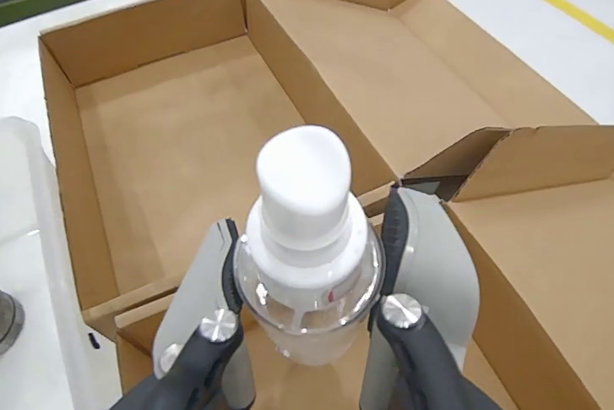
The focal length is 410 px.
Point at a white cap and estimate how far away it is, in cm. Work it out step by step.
Pixel: (307, 230)
Endpoints: (280, 134), (322, 290)
Size in pixels = √((322 - 280)² + (290 - 134)²) = 162 px
Actual size ≈ 3.4 cm
Depth = focal length × actual size / size in pixels = 410 × 3.4 / 162 = 8.6 cm
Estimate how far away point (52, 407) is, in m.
0.264
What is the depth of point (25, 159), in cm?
29.0
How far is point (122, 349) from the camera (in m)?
0.218
